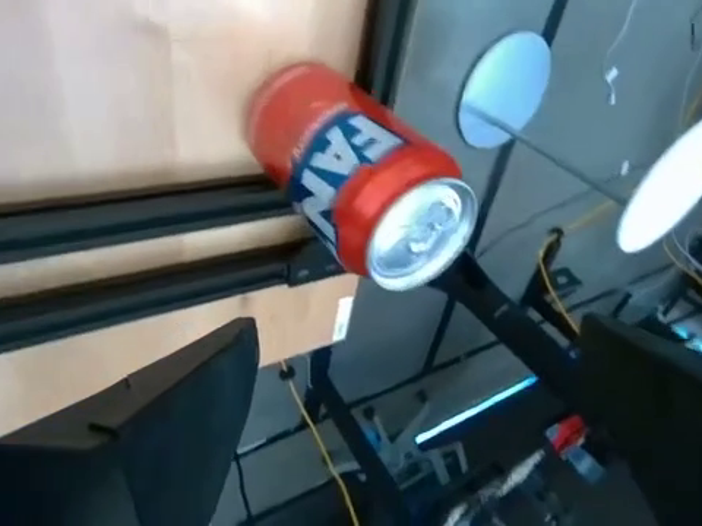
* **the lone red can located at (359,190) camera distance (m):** 0.234
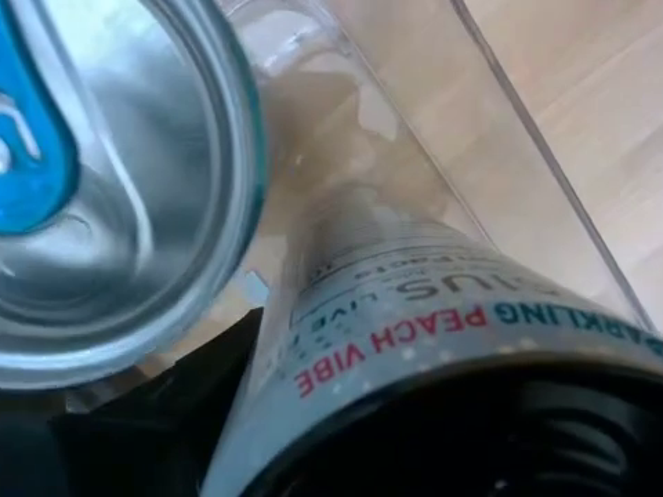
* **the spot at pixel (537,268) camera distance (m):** 0.210
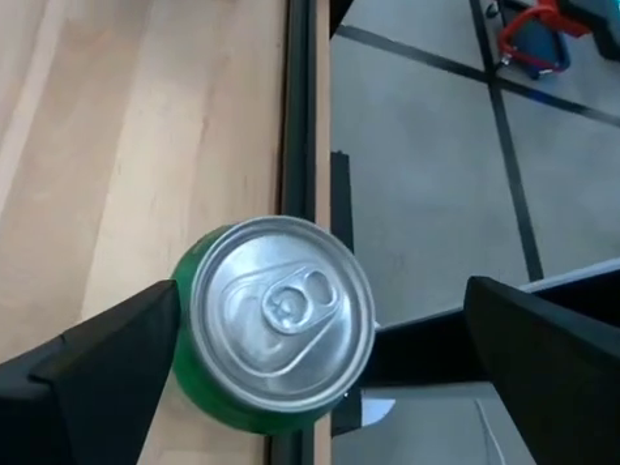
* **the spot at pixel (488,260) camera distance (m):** 1.493
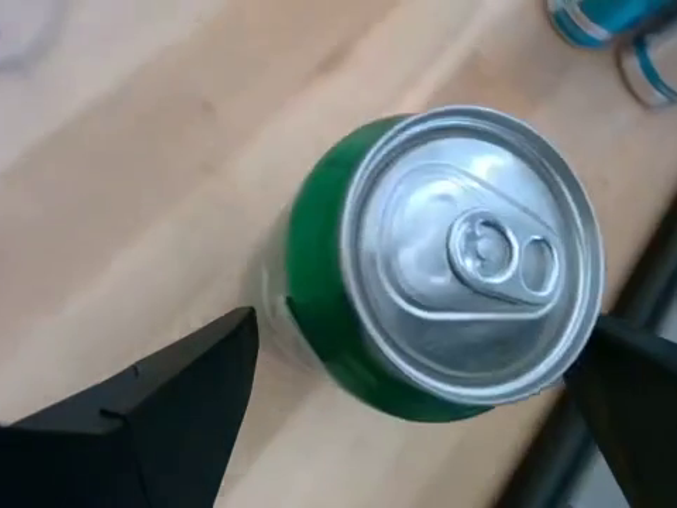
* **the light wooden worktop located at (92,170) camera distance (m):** 0.184
